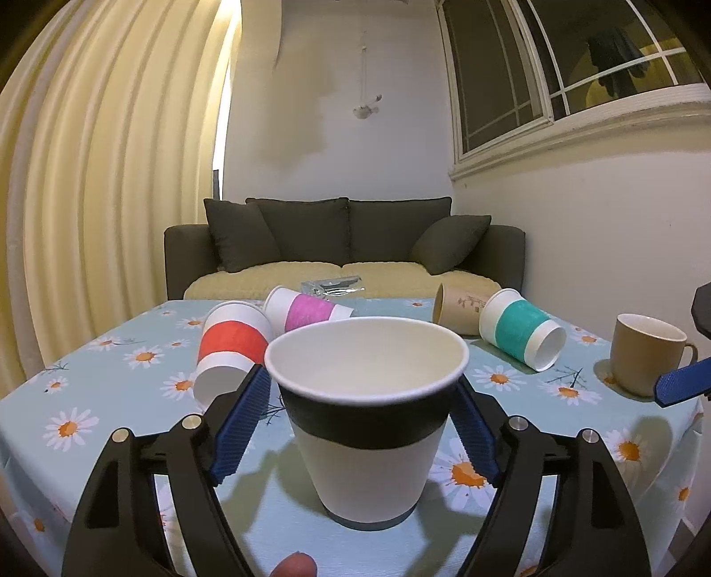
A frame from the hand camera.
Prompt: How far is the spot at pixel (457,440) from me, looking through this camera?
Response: 6.3 inches

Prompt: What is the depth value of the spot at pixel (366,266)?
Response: 46.0 inches

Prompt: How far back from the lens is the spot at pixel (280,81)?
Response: 49.5 inches

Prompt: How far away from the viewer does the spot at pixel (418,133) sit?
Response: 54.3 inches

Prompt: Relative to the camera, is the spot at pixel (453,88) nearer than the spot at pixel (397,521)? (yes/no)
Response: no

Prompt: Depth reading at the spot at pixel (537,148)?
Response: 27.4 inches

